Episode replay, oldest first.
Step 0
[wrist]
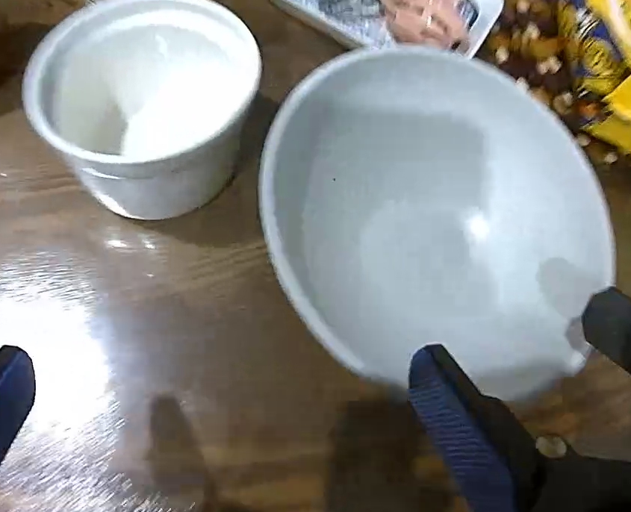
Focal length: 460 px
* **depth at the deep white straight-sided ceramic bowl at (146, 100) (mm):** 191
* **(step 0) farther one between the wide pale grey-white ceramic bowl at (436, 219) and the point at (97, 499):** wide pale grey-white ceramic bowl at (436, 219)
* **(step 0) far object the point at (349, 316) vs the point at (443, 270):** point at (443, 270)
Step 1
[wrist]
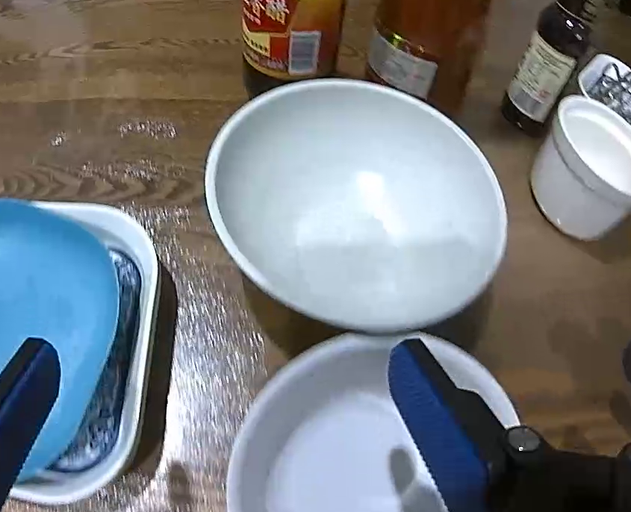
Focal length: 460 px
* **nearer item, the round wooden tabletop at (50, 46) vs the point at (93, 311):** point at (93, 311)
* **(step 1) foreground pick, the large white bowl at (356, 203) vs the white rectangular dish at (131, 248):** white rectangular dish
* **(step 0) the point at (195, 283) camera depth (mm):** 185
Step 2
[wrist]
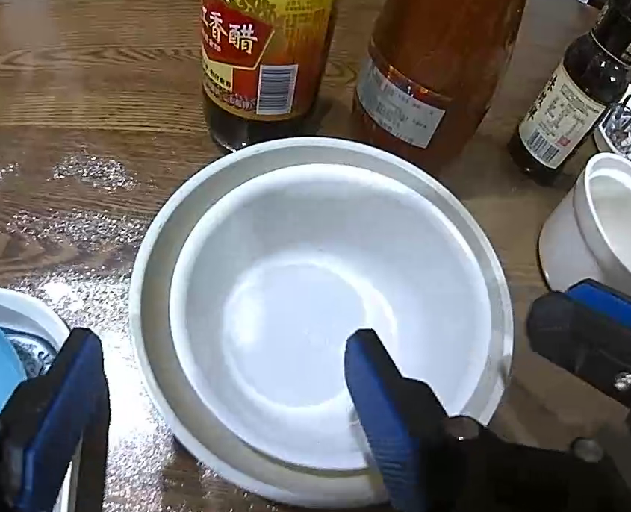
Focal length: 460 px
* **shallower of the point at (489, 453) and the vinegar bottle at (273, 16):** point at (489, 453)
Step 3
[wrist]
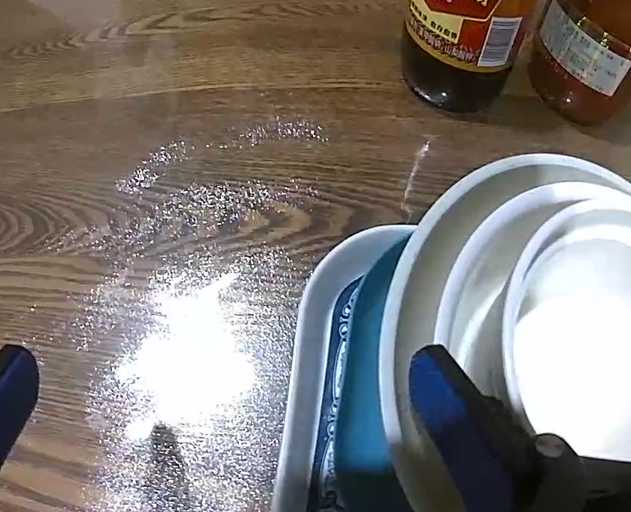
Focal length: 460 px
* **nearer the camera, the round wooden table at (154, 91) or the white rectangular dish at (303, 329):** white rectangular dish
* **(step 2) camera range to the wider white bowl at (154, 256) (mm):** 155
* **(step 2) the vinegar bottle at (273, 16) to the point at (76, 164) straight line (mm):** 145
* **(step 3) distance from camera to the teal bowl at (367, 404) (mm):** 136
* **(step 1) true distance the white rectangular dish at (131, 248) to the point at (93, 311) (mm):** 41
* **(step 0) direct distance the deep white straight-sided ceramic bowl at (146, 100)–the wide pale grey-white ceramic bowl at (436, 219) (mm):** 145
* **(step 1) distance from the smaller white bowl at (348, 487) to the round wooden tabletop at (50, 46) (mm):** 409
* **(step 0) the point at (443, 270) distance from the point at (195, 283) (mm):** 109
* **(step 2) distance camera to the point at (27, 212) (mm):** 212
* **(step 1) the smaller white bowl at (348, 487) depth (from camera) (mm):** 192
